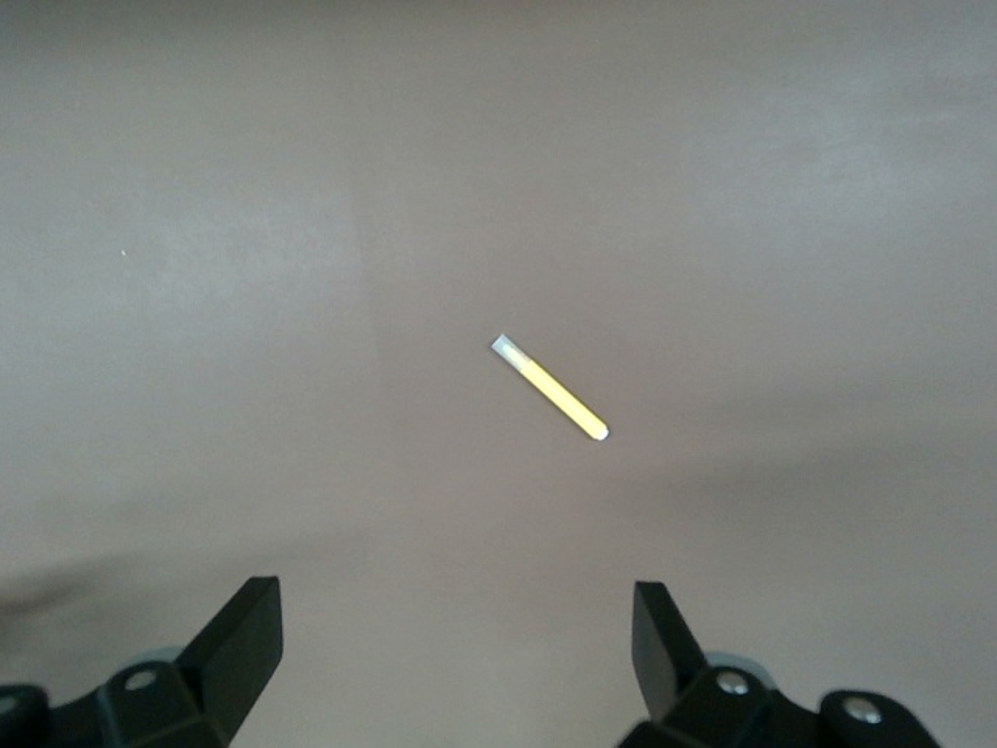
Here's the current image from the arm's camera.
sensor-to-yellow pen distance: 21.4 inches.
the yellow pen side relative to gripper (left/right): Right.
